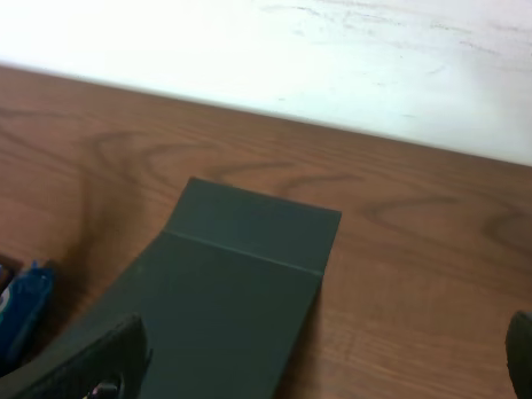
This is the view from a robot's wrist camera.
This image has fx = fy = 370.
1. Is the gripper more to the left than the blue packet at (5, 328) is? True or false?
False
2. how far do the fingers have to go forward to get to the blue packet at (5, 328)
21.0 centimeters
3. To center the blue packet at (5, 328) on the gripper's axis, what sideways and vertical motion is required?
Left by 31.7 centimeters, down by 19.5 centimeters
